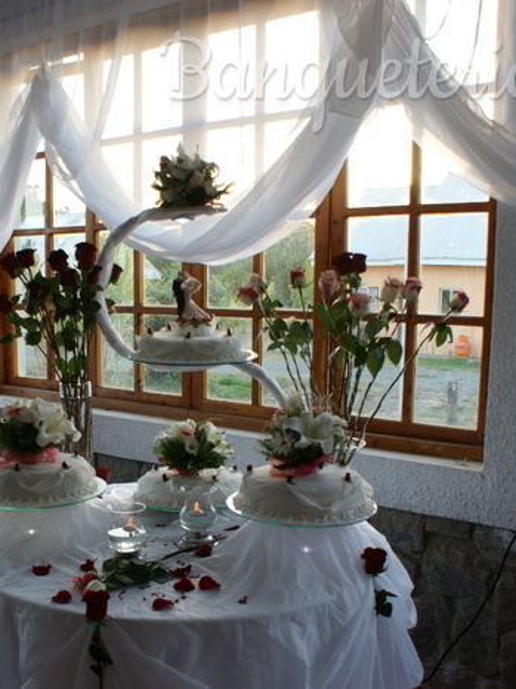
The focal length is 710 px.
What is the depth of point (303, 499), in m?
1.661
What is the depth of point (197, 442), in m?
2.061
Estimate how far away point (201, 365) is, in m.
1.875
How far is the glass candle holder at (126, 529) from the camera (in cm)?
181.3
